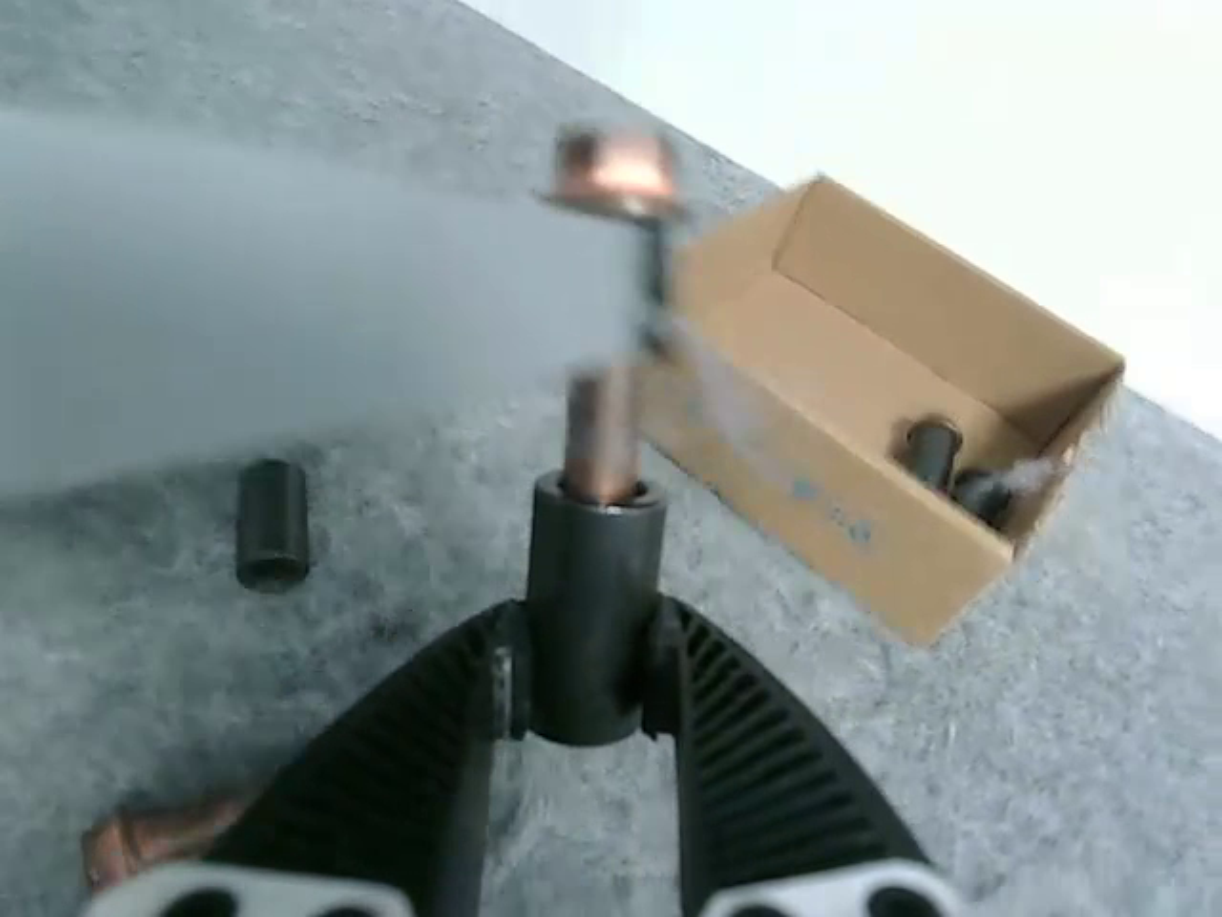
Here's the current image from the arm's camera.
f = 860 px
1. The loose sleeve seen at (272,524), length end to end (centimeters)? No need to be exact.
4 cm
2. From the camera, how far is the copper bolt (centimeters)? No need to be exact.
11 cm
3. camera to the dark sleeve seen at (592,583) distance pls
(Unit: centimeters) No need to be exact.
11 cm
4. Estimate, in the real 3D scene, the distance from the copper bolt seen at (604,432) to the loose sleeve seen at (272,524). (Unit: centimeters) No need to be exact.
16 cm
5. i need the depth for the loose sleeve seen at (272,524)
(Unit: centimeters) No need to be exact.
23 cm
